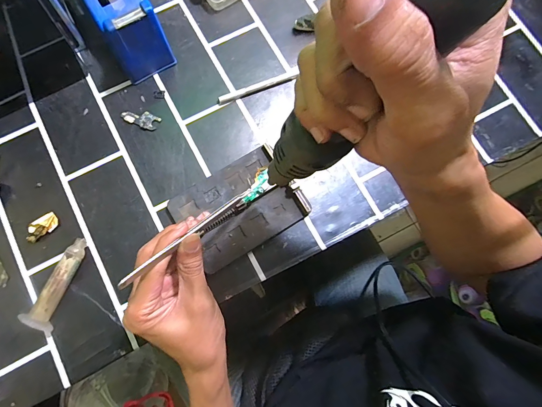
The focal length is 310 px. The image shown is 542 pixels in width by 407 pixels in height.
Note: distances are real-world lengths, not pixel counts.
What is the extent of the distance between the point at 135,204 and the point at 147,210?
14 mm

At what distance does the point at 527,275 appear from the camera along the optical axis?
30.0 centimetres

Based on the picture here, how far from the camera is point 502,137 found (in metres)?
0.391

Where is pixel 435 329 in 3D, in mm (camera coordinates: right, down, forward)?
(178, 138, 367)

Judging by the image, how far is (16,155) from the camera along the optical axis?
0.318 meters

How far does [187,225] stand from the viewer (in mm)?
245

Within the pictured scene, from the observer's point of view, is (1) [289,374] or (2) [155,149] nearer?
(2) [155,149]

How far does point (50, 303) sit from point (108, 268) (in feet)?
0.192

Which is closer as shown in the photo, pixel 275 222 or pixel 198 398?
pixel 198 398

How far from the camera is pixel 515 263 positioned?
30.0cm

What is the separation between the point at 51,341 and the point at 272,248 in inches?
9.24

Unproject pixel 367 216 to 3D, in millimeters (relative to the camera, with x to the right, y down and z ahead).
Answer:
(101, 14, 349)

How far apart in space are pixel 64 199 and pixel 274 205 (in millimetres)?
224

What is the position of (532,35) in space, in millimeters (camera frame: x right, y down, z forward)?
(314, -205, 421)

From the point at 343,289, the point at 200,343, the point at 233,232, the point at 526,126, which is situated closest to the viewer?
the point at 200,343

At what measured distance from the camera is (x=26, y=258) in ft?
0.974

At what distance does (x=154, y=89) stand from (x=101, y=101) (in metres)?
0.062

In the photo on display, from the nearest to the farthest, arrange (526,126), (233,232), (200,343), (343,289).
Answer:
(200,343), (233,232), (526,126), (343,289)

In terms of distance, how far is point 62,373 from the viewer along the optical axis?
0.278 metres

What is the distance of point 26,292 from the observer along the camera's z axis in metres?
0.289

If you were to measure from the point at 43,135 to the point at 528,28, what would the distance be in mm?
589

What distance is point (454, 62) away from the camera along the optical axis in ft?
0.420

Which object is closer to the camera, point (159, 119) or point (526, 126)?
point (159, 119)
